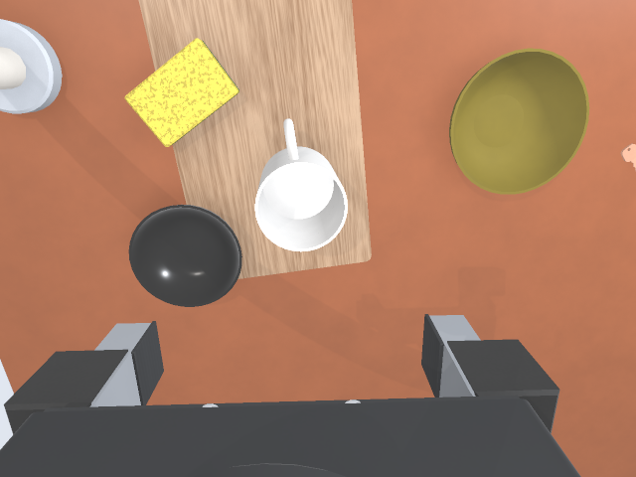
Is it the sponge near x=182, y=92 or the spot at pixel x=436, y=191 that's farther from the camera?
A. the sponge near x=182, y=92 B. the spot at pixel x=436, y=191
B
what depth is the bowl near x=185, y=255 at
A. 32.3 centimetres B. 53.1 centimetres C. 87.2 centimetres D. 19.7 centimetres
B
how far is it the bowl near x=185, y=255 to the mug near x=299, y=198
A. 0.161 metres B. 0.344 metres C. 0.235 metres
A
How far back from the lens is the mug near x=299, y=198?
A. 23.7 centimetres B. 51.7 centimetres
B
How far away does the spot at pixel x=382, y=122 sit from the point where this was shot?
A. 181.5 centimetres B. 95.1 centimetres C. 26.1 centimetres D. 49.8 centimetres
D
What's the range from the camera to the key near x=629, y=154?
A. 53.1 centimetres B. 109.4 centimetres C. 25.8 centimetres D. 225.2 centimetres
A
